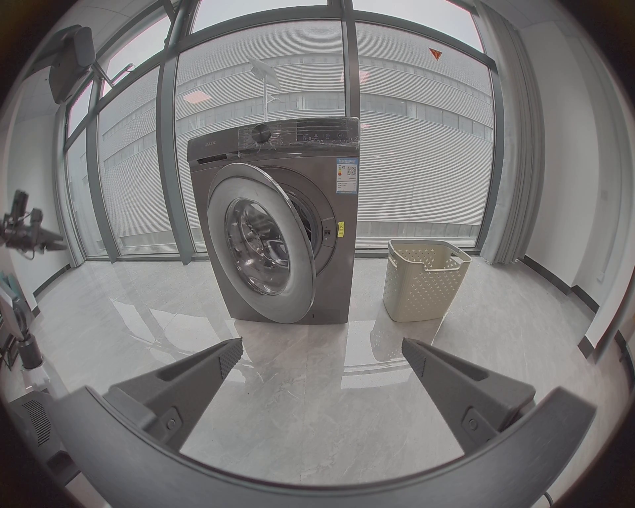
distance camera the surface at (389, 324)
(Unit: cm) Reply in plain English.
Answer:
Seen from the camera, the surface at (389, 324) lies at a depth of 77.1 centimetres.
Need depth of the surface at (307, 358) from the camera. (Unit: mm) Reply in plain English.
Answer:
Seen from the camera, the surface at (307, 358) lies at a depth of 630 millimetres.
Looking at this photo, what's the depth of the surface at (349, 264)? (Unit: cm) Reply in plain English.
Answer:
Looking through the camera, the surface at (349, 264) is about 63.2 centimetres away.
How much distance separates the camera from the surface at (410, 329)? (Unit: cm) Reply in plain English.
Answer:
The surface at (410, 329) sits 72.9 centimetres from the camera.
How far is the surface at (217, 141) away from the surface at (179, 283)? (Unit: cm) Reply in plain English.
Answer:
The real-world distance between the surface at (217, 141) and the surface at (179, 283) is approximately 113.4 centimetres.
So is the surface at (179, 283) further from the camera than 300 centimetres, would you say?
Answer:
no
